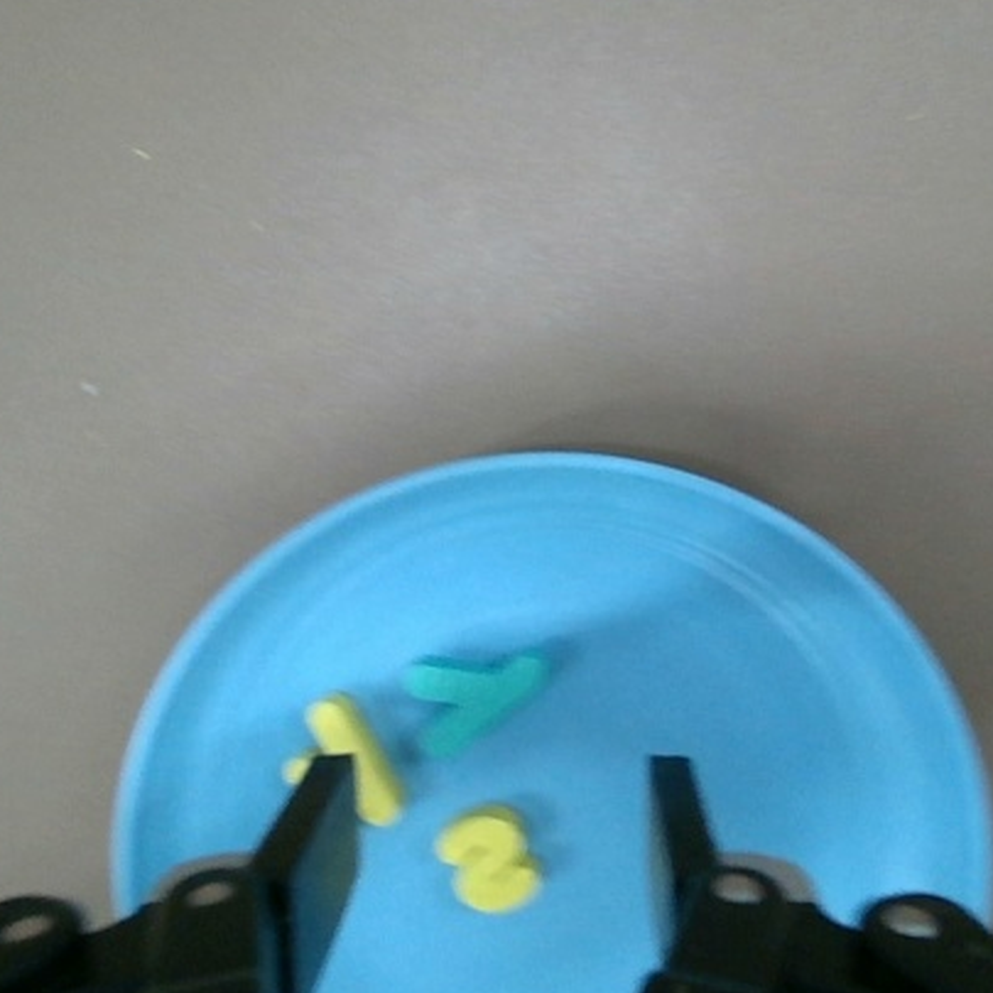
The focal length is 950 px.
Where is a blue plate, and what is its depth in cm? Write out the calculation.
Position in the image: (707, 631)
Edges: (133, 738), (972, 738)
Size in the image = 972 − 133 = 839 px
Physical size ≈ 19.0 cm
Depth = focal length × physical size / size in the image = 950 × 19.0 / 839 = 21.5 cm
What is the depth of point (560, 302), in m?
0.227
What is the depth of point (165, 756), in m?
0.219
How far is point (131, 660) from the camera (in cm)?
23.7
